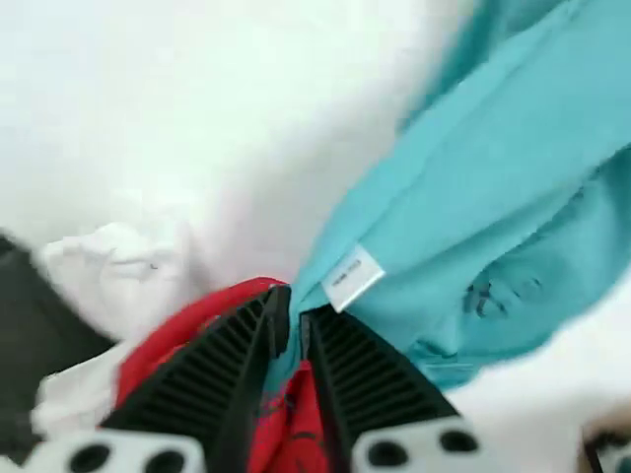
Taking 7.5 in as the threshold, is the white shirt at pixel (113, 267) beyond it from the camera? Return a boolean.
True
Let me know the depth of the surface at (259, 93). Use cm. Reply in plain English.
The distance between the lens and the surface at (259, 93) is 21.6 cm.
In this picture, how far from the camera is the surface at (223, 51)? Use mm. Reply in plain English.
In this image, the depth of the surface at (223, 51) is roughly 212 mm.
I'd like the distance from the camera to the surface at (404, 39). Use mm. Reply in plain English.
The depth of the surface at (404, 39) is 198 mm.
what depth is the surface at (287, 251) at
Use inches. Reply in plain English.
Looking through the camera, the surface at (287, 251) is about 9.5 in away.
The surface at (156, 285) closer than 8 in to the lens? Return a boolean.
False
